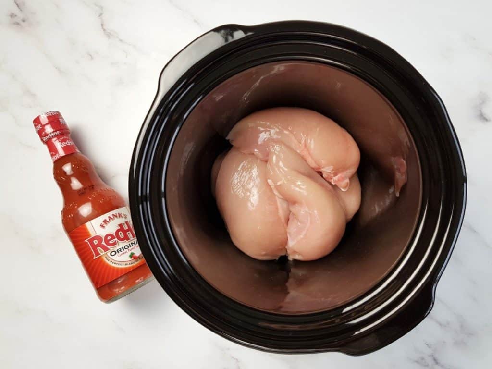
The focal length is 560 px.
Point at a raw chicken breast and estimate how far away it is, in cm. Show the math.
Position in the image: (301, 140)
Edges: (239, 122), (360, 159)
Apparent size = √((360 - 239)² + (159 - 122)²) = 127 px
Actual size ≈ 9.5 cm
Distance = focal length · actual size / apparent size = 560 · 9.5 / 127 = 41.9 cm
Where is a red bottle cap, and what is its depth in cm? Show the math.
Position in the image: (50, 125)
Edges: (34, 127), (66, 124)
Apparent size = √((66 - 34)² + (127 - 124)²) = 32 px
Actual size ≈ 2.6 cm
Distance = focal length · actual size / apparent size = 560 · 2.6 / 32 = 45.5 cm
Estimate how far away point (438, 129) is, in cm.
35.7
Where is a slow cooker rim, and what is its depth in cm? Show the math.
Position in the image: (137, 181)
Edges: (151, 265), (407, 63)
Apparent size = √((407 - 151)² + (265 - 63)²) = 326 px
Actual size ≈ 21.4 cm
Distance = focal length · actual size / apparent size = 560 · 21.4 / 326 = 36.8 cm
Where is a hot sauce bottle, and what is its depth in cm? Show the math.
Position in the image: (93, 216)
Edges: (46, 113), (129, 292)
Apparent size = √((129 - 46)² + (292 - 113)²) = 197 px
Actual size ≈ 15.9 cm
Distance = focal length · actual size / apparent size = 560 · 15.9 / 197 = 45.2 cm
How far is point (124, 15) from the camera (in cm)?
48.3
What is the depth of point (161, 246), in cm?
37.0
